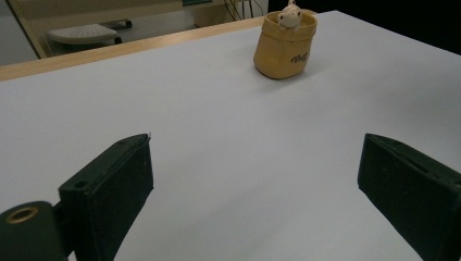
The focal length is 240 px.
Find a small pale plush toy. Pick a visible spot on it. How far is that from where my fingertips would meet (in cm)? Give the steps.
Where the fingertips would meet: at (250, 146), depth ≈ 11.4 cm
Small pale plush toy: at (290, 15), depth ≈ 29.2 cm
Ahead = object depth - fingertip depth = 29.2 - 11.4 = 17.8 cm
Right of the fingertips ≈ 6.5 cm
Down from the fingertips ≈ -15.0 cm
Total distance = sqrt(ahead^2 + right^2 + down^2) = sqrt(17.8^2 + 6.5^2 + (-15.0)^2) = 24.2 cm
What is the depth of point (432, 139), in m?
0.280
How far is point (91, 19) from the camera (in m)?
1.253
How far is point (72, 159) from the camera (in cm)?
23.2
